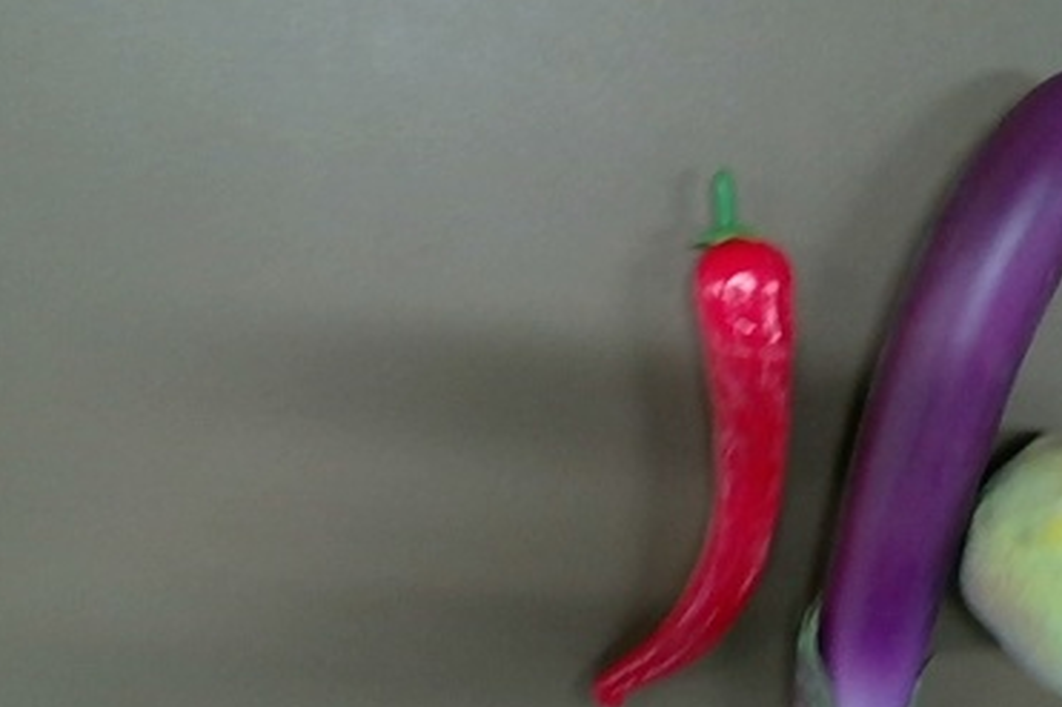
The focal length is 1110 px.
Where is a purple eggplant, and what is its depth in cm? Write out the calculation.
Location: (1011, 224)
Edges: (868, 400), (991, 447)
Size in the image = sqrt((991 - 868)^2 + (447 - 400)^2) = 132 px
Physical size ≈ 3.8 cm
Depth = focal length * physical size / size in the image = 1110 * 3.8 / 132 = 32.0 cm
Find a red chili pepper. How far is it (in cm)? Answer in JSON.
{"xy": [745, 276], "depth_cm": 32.1}
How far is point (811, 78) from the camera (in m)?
0.331
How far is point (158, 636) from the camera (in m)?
0.365
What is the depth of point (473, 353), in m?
0.347
